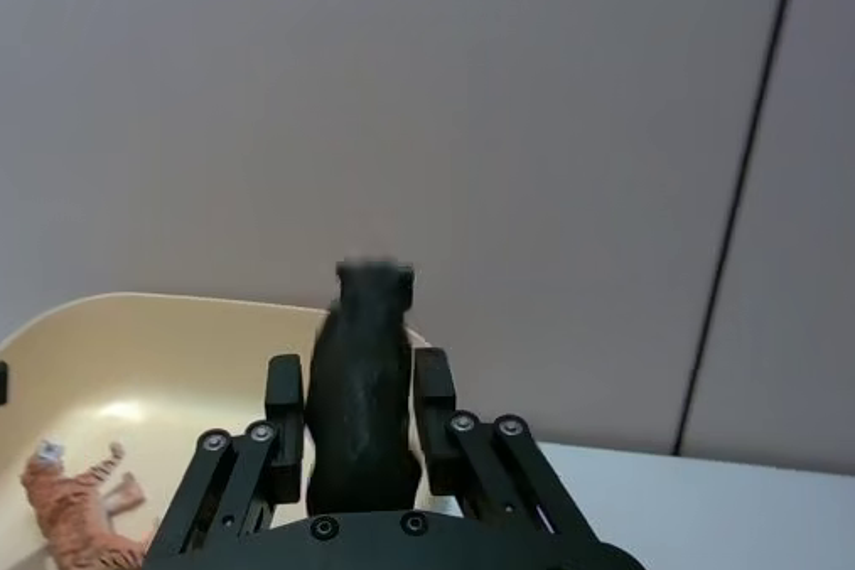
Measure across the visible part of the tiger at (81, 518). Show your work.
Actual span ≈ 5.6 cm
Opposite edges: (42, 535), (142, 493)
Span in the image = √((142 − 42)² + (535 − 493)²) = 108 px
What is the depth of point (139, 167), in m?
0.39
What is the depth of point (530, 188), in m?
0.35
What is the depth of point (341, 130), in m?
0.36
